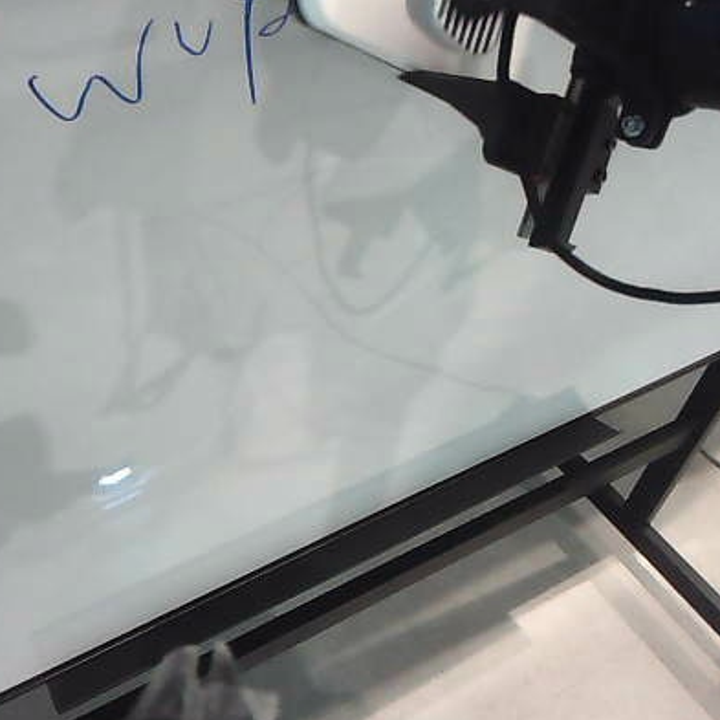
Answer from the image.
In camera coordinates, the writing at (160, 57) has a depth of thirty-five centimetres.
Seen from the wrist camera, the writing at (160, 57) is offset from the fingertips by five centimetres left.
